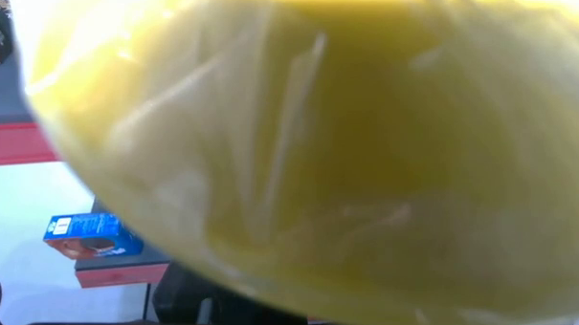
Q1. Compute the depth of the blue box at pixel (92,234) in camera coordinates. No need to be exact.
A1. Around 0.55 m.

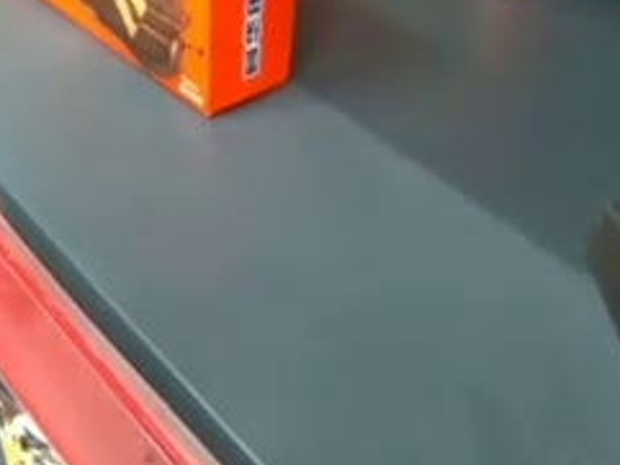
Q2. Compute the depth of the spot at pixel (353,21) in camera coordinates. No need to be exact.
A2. Around 0.40 m.

